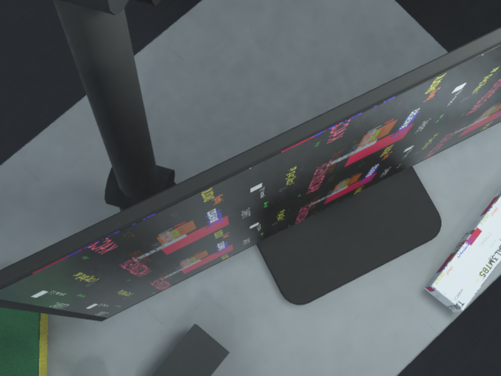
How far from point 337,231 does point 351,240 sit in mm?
20

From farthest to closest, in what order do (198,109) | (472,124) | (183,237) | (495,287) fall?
(495,287), (198,109), (472,124), (183,237)

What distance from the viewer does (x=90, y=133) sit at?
2.972 ft

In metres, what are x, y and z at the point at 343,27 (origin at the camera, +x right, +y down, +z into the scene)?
(0.123, -0.213, 0.938)

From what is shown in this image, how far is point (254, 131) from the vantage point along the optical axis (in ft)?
2.98

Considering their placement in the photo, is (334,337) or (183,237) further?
(334,337)

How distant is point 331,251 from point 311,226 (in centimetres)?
3.9

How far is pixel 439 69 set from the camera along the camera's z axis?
0.42 metres

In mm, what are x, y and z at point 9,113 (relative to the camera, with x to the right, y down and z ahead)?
(-546, -167, 1597)

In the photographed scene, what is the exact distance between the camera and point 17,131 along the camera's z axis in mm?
1589

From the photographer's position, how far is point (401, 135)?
56.5 centimetres

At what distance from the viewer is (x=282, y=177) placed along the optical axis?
489mm

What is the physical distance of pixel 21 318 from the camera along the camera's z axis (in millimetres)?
817

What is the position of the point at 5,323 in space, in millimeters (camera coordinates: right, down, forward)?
(-283, 156, 816)

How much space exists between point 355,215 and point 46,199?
0.39 meters

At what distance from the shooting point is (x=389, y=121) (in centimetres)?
48.6

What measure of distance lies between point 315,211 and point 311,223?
127mm

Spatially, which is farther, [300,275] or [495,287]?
[495,287]

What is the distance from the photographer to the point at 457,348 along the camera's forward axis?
1.49 metres

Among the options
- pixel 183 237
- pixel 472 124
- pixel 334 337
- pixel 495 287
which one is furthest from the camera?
pixel 495 287

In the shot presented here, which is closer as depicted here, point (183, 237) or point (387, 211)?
point (183, 237)

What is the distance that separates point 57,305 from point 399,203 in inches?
19.03

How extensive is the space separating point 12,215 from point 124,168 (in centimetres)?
27.5
